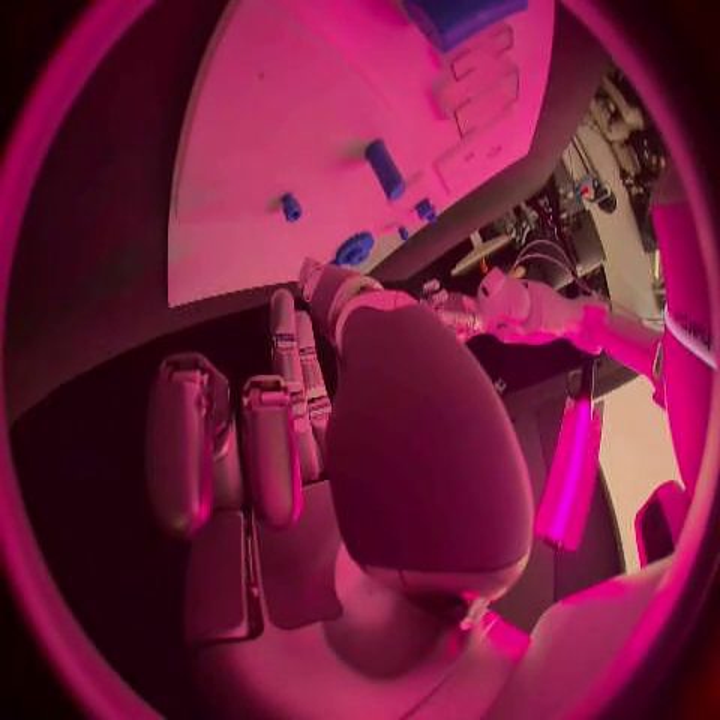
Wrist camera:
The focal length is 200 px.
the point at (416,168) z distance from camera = 175 millimetres.
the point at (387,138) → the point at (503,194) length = 427 millimetres.
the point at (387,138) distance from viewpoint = 126 millimetres.
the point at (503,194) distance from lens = 339 millimetres.
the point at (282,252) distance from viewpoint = 207 millimetres.
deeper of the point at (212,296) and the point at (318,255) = The point at (318,255).
